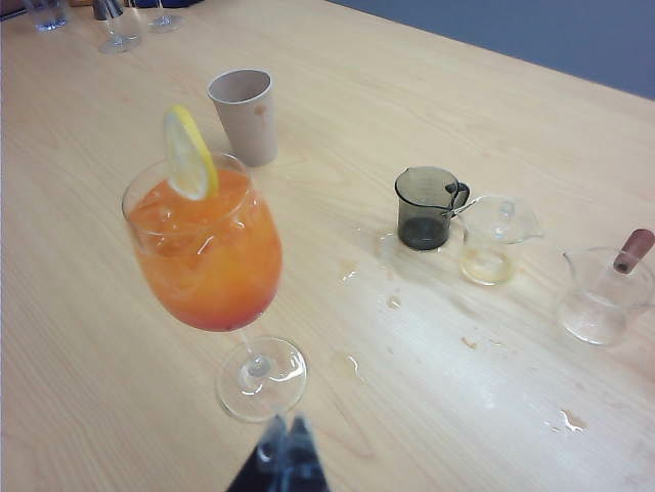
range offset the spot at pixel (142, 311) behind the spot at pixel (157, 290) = 19.2 centimetres
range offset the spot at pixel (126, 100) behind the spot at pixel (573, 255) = 31.0 centimetres
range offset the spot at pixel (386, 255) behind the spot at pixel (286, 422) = 10.7 centimetres
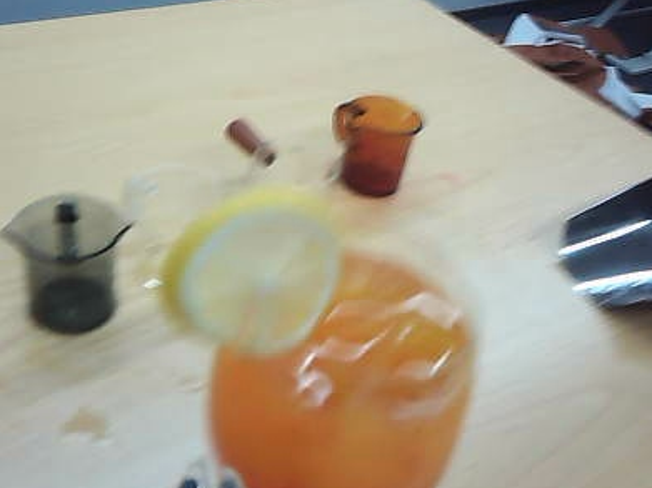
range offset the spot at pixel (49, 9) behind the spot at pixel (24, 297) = 143.1 centimetres
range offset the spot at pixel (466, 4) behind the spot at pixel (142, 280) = 241.9 centimetres
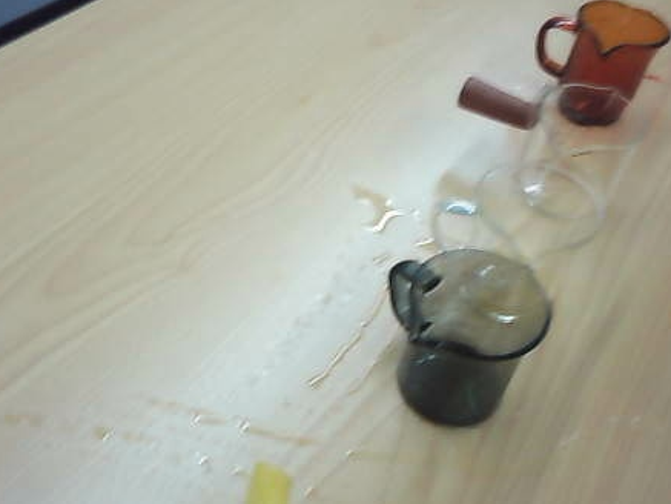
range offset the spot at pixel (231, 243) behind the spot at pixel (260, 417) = 7.2 centimetres
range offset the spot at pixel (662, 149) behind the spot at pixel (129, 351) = 13.8 centimetres
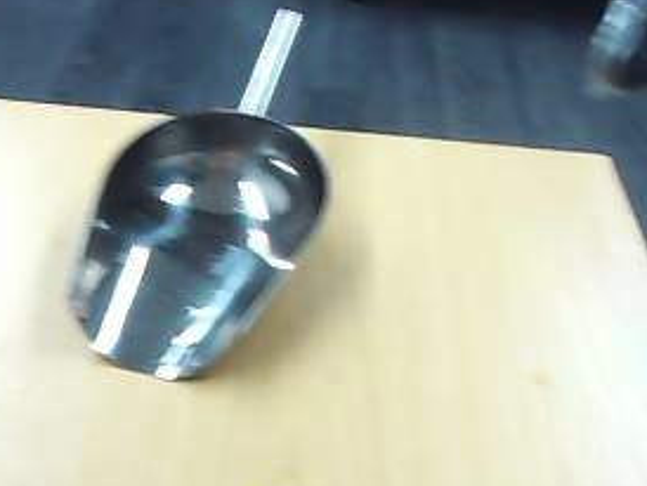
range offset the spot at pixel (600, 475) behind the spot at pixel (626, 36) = 24.5 centimetres
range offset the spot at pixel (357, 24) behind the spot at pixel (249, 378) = 220.0 centimetres
